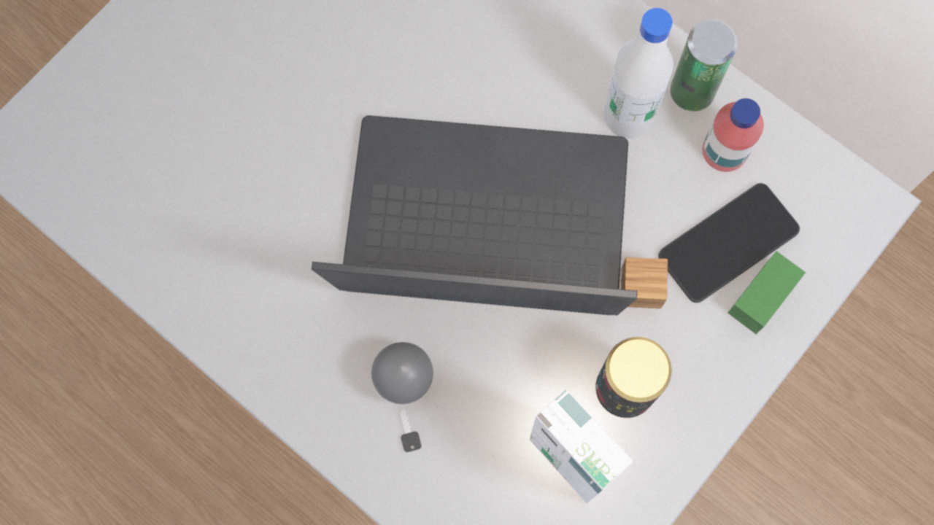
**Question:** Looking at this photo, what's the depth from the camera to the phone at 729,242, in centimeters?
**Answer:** The phone at 729,242 sits about 130 cm away.

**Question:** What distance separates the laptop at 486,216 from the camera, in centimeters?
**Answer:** Its depth is about 131 cm.

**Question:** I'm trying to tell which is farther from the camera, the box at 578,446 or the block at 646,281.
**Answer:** That's the block.

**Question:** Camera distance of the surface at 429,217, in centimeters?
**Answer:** About 131 cm from the camera.

